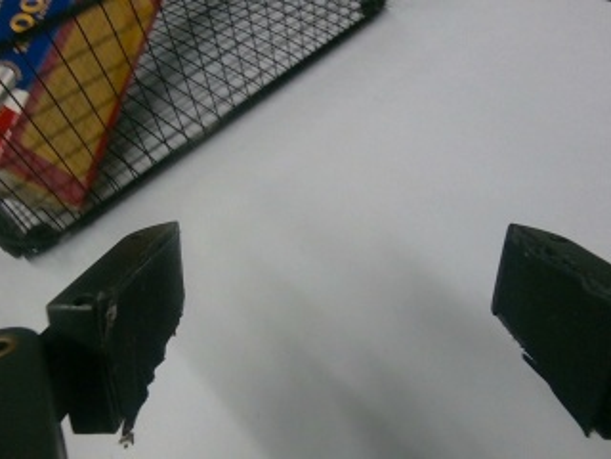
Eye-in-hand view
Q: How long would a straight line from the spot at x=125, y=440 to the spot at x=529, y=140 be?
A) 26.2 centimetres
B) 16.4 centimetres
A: A) 26.2 centimetres
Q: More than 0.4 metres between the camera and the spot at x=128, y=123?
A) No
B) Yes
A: A) No
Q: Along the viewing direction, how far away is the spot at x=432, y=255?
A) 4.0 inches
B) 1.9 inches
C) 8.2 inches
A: C) 8.2 inches
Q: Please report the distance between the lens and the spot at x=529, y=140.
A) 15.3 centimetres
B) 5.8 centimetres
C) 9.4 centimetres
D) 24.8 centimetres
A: D) 24.8 centimetres
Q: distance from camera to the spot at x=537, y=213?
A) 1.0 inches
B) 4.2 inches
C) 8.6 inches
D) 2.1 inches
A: C) 8.6 inches
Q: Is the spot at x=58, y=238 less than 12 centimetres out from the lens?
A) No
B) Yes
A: A) No
